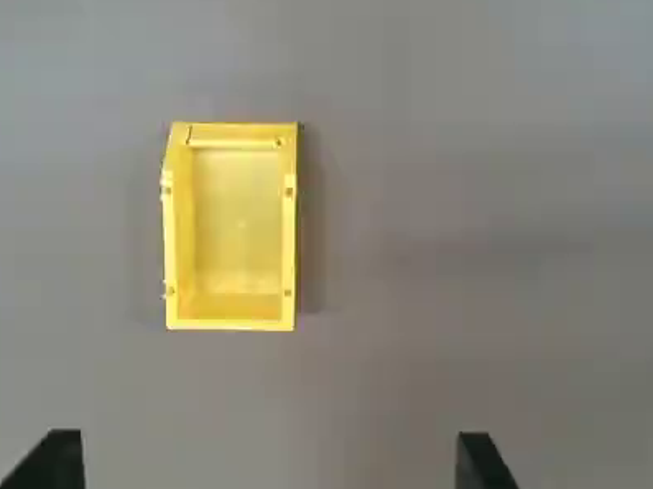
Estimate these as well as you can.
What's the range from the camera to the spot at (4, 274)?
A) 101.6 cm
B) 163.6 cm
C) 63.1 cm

C

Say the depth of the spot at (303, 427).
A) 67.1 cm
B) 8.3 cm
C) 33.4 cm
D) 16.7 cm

A

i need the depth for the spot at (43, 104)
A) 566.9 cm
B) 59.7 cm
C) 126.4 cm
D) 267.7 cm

B

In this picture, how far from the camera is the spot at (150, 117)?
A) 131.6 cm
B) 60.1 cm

B

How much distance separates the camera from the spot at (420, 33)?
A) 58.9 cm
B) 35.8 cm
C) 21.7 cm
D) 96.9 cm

A

